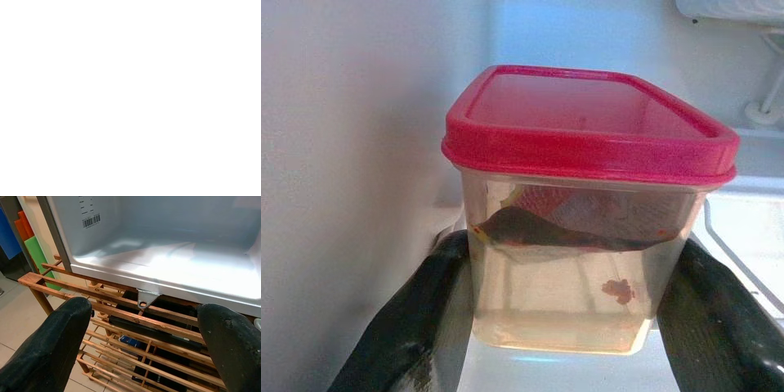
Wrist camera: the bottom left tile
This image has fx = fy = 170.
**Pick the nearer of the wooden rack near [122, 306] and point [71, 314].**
Point [71, 314].

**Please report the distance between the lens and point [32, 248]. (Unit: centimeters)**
About 102.5 centimeters.

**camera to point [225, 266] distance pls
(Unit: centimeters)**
About 29.1 centimeters.

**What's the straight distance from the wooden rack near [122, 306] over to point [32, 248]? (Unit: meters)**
About 0.972 meters.

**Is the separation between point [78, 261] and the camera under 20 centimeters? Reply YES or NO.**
NO.

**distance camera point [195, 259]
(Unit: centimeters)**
About 31.6 centimeters.

